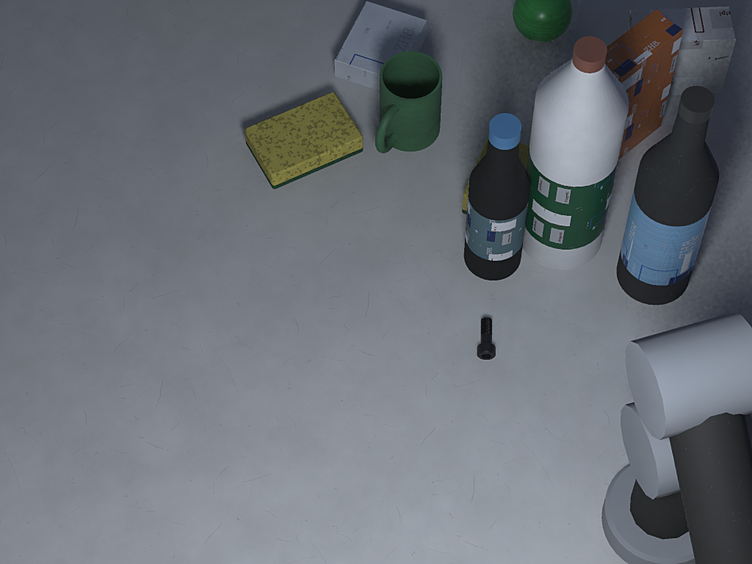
The camera is separated from the sponge seen at <303, 139> by 6 ft.
With the bottle seen at <573, 158> set to zero depth, point <34, 95> sits at 1 ft.
Measured from the camera, the mug seen at <407, 114> is 6 ft away.
Looking through the camera, point <623, 167> is about 6 ft away.
